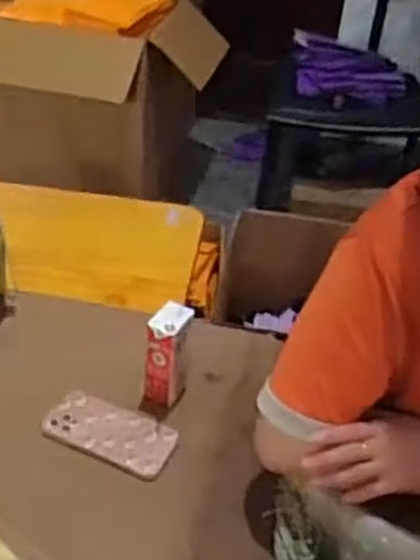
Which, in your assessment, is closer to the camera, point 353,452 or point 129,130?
point 353,452

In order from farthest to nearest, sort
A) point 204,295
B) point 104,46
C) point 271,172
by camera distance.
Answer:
point 271,172, point 104,46, point 204,295

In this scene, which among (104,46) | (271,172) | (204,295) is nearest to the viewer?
(204,295)

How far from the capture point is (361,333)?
2.455ft

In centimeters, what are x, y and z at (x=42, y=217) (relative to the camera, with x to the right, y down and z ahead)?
(-25.8, -9.6, 117.6)

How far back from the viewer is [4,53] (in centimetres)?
204.0

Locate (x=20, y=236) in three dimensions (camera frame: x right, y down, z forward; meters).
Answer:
(-0.291, -0.067, 1.172)

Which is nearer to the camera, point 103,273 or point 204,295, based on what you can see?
point 103,273

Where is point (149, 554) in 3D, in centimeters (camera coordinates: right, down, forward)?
(-8.7, 39.0, 107.9)

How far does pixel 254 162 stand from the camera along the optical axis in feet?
7.719

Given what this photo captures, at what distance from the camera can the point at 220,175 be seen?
2450 millimetres

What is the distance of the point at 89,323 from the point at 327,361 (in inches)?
20.09

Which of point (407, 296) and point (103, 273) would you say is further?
point (103, 273)

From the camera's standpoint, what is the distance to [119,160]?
201.7 cm

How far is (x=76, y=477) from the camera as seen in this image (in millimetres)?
1128

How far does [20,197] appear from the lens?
117.0 centimetres

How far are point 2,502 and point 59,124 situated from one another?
1.197 metres

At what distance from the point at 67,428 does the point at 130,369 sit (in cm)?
27.2

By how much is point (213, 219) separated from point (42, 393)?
2.438 feet

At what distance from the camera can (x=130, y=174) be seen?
6.724 feet

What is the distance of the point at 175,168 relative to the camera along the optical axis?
97.40 inches

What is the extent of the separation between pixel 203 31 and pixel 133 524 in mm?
1511

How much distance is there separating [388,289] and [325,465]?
0.190m
